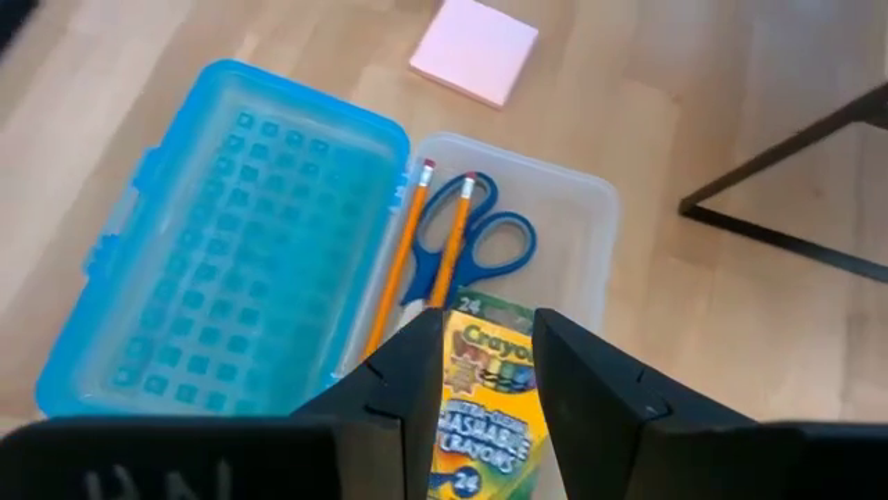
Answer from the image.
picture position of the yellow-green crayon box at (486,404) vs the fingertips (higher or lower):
lower
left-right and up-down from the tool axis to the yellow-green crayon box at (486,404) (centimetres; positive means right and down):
[1.0, 10.4]
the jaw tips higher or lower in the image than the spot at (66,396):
higher
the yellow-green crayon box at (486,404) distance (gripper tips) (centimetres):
14.8
